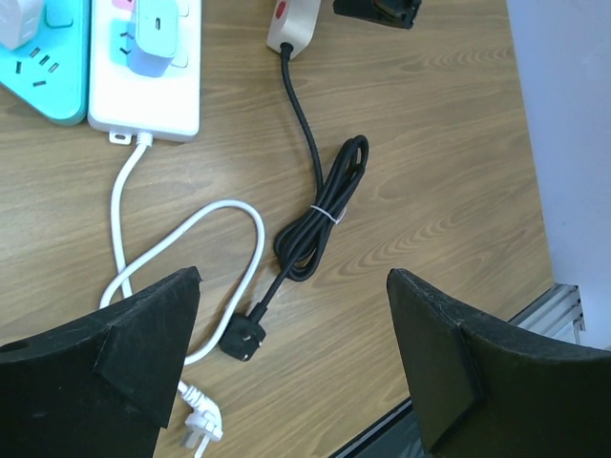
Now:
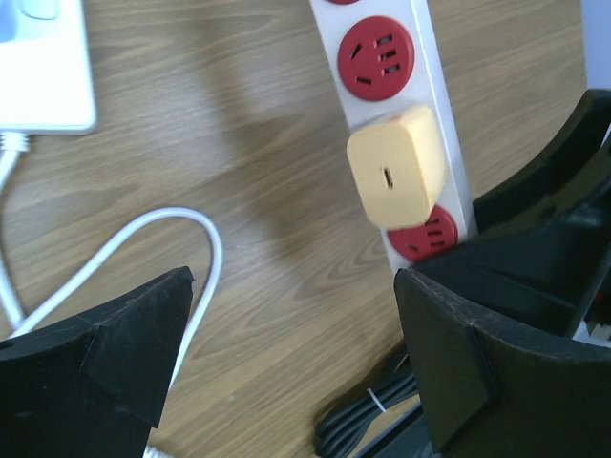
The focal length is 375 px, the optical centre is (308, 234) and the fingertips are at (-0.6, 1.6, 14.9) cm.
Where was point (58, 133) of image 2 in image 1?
[170, 138]
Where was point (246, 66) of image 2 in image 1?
[288, 111]
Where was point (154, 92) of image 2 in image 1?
[229, 120]
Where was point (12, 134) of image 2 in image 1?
[146, 133]
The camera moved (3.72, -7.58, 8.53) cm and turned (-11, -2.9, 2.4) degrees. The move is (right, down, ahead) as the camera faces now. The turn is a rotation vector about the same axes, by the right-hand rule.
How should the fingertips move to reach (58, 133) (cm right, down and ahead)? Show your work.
Same point in image 1: (170, 138)
Lens distortion: small
Corrected for the turn = (170, 138) rotated by (11, 2.9, -2.4) degrees = (177, 65)
Disparity in x = 177 - 58 = 119 px
Pixels from centre = 177 - 308 = -131 px
Depth = (focal length * move right - pixels from centre * move ahead) / disparity = (375 * 3.72 - (-131) * 8.53) / 119 = (1395 - (-1117.43)) / 119 = 2512.43 / 119 = 21.1 cm
Right of the camera ≈ -14.2 cm
Down from the camera ≈ -5.8 cm
Offset = (right, down, depth) - fingertips = (-14.2, -5.8, 21.1) - (-0.6, 1.6, 14.9) = (-13.6, -7.4, 6.2) cm
Between the fingers? no
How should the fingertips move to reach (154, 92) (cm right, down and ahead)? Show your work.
Same point in image 1: (229, 120)
Lens distortion: small
Corrected for the turn = (229, 120) rotated by (11, 2.9, -2.4) degrees = (237, 40)
Disparity in x = 237 - 154 = 83 px
Pixels from centre = 237 - 308 = -71 px
Depth = (focal length * move right - pixels from centre * move ahead) / disparity = (375 * 3.72 - (-71) * 8.53) / 83 = (1395 - (-605.63)) / 83 = 2000.63 / 83 = 24.1 cm
Right of the camera ≈ -10.1 cm
Down from the camera ≈ -9.3 cm
Offset = (right, down, depth) - fingertips = (-10.1, -9.3, 24.1) - (-0.6, 1.6, 14.9) = (-9.5, -10.9, 9.2) cm
Between the fingers? no
